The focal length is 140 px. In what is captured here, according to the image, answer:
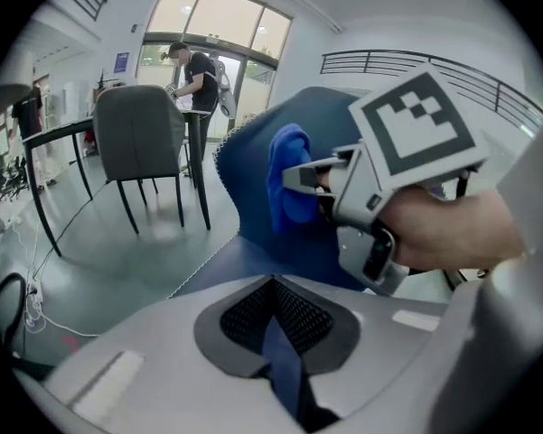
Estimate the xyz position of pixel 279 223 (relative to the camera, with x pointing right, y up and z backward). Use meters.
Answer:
(0.012, -0.010, -0.209)

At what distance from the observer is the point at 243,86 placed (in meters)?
2.534

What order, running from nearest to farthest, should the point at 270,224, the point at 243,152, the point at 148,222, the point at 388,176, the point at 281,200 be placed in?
1. the point at 388,176
2. the point at 281,200
3. the point at 243,152
4. the point at 270,224
5. the point at 148,222

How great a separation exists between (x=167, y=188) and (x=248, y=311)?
1503 millimetres

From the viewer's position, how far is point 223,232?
2.959 feet

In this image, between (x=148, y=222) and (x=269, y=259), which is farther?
(x=148, y=222)

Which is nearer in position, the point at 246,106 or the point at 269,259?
the point at 269,259

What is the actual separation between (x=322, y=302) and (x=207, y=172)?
1892mm

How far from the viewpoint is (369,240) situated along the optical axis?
0.311ft

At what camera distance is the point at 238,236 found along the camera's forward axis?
1.167 ft

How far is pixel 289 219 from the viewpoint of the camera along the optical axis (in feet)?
0.669

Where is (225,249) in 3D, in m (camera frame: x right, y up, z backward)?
(-0.113, -0.081, -0.323)

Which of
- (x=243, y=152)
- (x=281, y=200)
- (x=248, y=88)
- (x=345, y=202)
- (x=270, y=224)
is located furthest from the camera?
(x=248, y=88)

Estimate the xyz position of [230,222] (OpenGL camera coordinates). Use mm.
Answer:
(-305, -42, -999)

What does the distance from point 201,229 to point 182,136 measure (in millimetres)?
583

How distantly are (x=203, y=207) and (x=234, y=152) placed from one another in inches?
26.92

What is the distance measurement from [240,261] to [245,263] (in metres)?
0.013

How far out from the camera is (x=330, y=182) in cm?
11.2

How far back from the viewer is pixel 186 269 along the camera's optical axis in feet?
2.053

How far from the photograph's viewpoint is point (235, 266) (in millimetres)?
297

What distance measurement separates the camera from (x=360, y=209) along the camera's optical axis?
83mm

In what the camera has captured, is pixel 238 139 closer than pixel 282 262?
Yes

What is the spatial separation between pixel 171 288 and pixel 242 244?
1.706 ft
